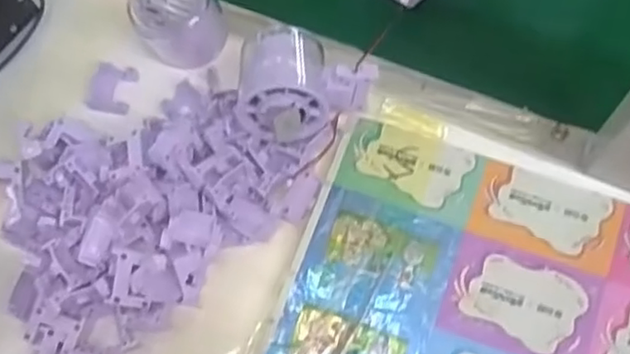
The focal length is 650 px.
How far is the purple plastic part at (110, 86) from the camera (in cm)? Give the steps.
Opposite edges: (118, 66), (103, 113)
Real span ≈ 3.6 cm
Span in pixels = √((118 - 103)² + (113 - 66)²) = 49 px
Distance from the camera = focal length · real span / span in pixels = 650 · 3.6 / 49 = 47.8 cm
